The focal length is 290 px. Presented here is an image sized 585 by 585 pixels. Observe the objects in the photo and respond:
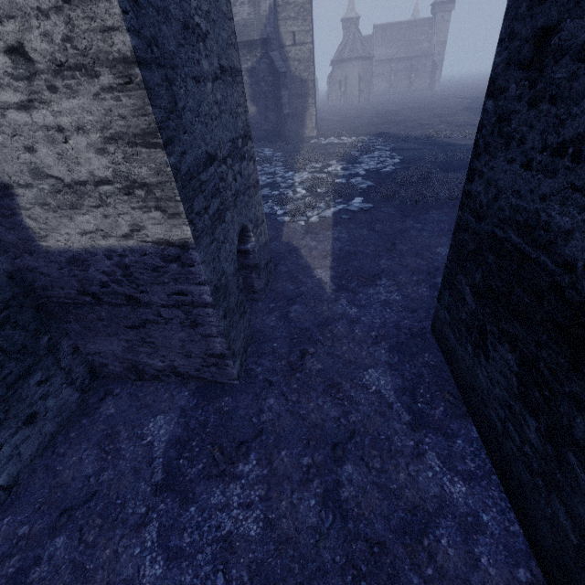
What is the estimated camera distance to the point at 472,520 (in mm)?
3045

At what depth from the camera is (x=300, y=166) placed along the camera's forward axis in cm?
1580

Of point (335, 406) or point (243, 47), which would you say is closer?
point (335, 406)

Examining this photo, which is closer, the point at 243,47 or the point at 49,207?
the point at 49,207

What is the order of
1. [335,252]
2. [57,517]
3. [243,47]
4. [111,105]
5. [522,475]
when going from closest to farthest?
[111,105]
[522,475]
[57,517]
[335,252]
[243,47]

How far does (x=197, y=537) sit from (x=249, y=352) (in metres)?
2.67

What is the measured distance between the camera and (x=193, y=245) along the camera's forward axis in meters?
3.30

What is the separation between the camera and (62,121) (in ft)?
8.79

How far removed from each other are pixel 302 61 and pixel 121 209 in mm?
27374

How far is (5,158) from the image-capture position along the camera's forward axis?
9.66ft

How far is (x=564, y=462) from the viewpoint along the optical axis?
2.33 m

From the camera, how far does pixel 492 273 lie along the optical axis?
3.24 meters

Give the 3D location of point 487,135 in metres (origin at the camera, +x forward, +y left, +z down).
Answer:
(3.29, -2.20, -1.76)

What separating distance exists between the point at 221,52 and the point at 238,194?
6.28 feet

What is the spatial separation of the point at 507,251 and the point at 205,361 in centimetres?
411

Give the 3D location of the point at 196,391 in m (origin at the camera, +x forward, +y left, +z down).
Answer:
(4.71, 1.54, 1.60)

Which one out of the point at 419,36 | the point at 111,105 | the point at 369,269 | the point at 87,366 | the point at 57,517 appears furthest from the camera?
the point at 419,36

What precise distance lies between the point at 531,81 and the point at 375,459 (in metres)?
4.19

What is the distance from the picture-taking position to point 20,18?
2270 millimetres

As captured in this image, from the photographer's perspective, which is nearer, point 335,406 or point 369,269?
point 335,406

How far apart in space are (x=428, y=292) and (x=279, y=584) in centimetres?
536

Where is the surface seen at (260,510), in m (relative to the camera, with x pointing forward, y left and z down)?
(3.29, 0.36, 2.46)

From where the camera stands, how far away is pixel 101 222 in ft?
10.7
